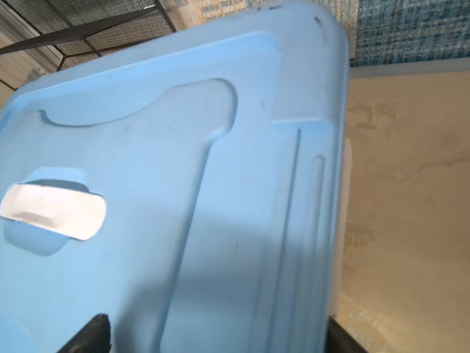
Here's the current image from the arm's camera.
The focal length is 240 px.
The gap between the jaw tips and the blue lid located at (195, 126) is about 9 centimetres.
